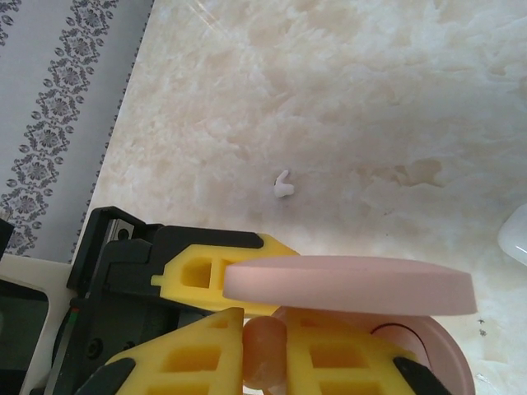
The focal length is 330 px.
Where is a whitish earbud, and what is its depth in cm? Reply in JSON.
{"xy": [283, 184], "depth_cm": 35.7}
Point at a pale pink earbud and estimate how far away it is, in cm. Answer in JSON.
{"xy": [264, 355], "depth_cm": 8.0}
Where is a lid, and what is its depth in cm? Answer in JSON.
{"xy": [351, 285], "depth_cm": 6.2}
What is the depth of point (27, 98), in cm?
52.9
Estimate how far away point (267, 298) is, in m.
0.068
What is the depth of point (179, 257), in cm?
11.2
